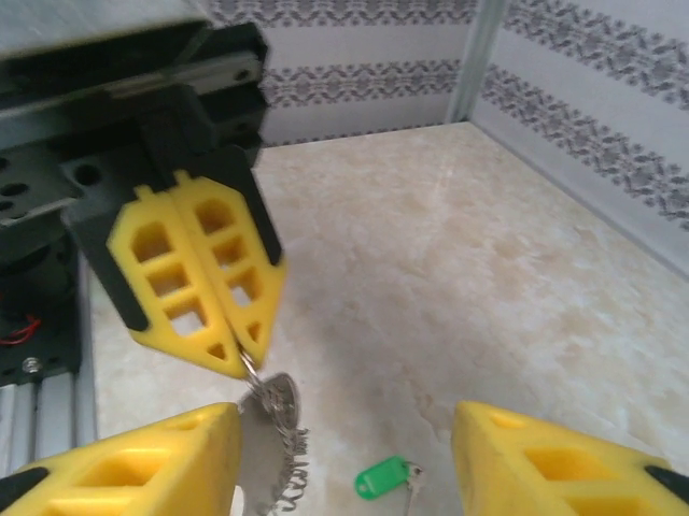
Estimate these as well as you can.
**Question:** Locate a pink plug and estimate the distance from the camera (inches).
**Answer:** not in frame

**Question:** Is the beige marbled table seen at x=484, y=323 out past 40 inches from the camera? True or false?
**Answer:** false

**Question:** From the camera's point of view, which is nearer: pixel x=552, y=387 or pixel x=545, y=479?
**Answer:** pixel x=545, y=479

